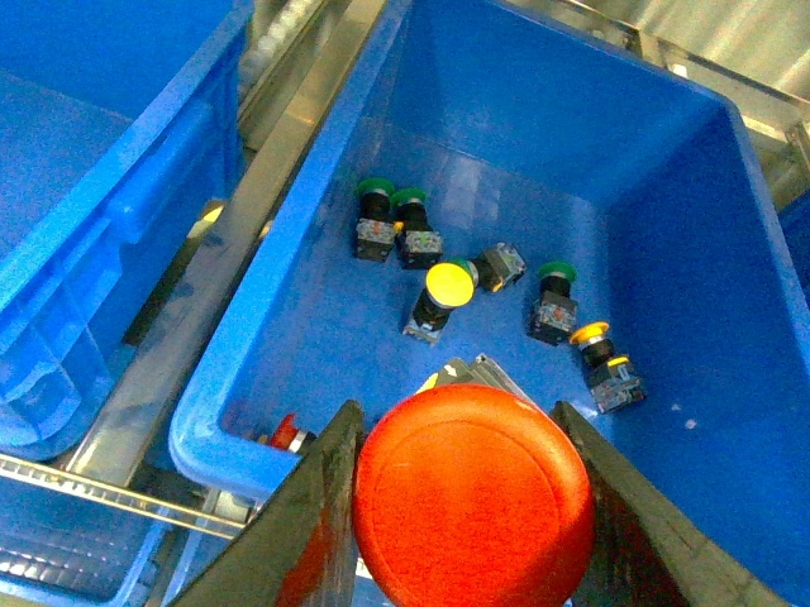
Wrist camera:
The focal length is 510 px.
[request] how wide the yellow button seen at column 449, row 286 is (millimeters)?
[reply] Just about 42mm.
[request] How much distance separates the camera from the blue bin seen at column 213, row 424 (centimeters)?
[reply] About 18.7cm from the camera.
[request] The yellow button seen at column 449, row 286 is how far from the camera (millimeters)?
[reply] It's roughly 405mm from the lens.
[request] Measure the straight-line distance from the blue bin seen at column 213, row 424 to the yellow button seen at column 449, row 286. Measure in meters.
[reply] Straight line: 0.251m.
